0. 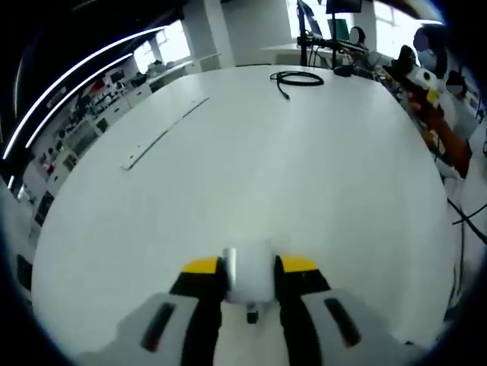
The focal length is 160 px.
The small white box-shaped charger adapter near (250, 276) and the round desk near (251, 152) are 0.166 meters apart.
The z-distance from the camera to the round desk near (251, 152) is 0.220 meters.
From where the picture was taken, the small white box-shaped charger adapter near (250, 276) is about 0.086 meters away.
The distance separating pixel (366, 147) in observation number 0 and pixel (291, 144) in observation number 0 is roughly 0.124 meters.
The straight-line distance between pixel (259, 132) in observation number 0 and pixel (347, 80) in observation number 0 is 0.482 meters.
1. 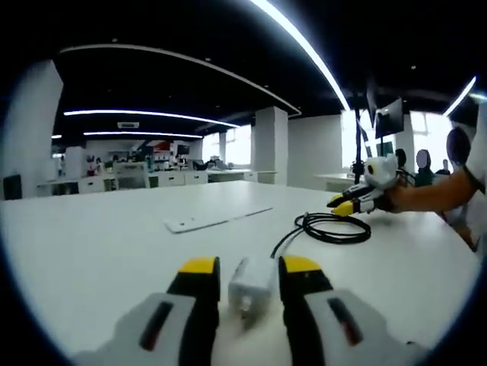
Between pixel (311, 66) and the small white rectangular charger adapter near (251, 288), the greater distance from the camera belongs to pixel (311, 66).
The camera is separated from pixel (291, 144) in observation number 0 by 0.219 meters.
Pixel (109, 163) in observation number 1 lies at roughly 3.818 meters from the camera.
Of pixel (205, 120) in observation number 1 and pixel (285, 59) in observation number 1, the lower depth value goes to pixel (285, 59) in observation number 1.
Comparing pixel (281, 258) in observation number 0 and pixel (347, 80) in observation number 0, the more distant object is pixel (347, 80) in observation number 0.
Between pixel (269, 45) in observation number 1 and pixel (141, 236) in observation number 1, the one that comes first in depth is pixel (141, 236) in observation number 1.
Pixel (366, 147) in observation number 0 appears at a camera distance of 0.190 meters.
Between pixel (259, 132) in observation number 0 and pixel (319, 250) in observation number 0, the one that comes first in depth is pixel (319, 250) in observation number 0.
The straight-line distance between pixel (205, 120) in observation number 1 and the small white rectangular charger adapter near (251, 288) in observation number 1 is 5.544 meters.
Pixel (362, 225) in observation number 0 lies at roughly 0.126 meters from the camera.
